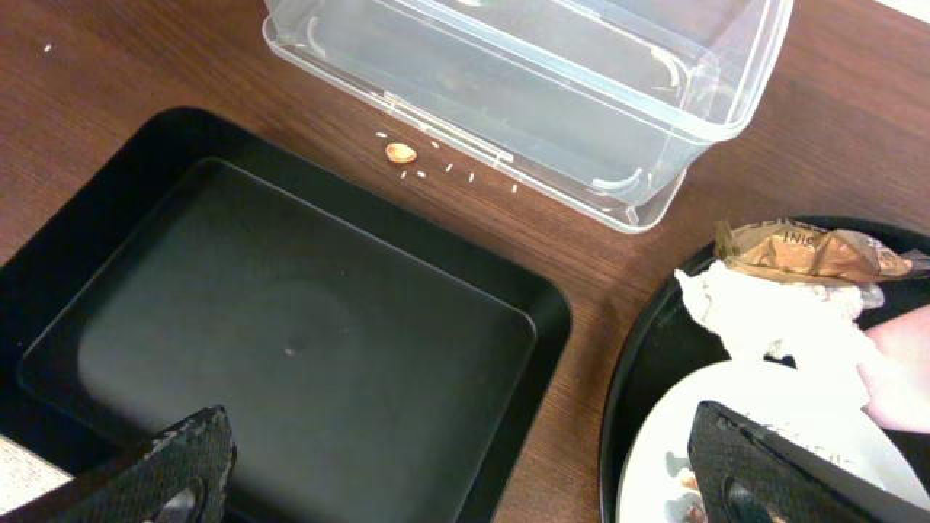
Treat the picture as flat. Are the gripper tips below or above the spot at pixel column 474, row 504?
The gripper tips appear above the spot at pixel column 474, row 504 in the picture.
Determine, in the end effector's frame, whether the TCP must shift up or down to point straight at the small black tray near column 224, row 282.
Move down.
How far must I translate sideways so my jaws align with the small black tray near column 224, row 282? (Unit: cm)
About 14 cm left, I think.
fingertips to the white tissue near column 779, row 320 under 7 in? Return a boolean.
False
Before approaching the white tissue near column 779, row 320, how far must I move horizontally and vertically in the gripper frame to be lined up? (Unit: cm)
It's 18 cm right and 8 cm down.
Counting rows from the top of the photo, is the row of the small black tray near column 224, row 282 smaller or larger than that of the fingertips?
The row number is smaller for the small black tray near column 224, row 282.
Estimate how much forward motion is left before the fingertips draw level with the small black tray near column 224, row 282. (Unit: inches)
Approximately 7 in.
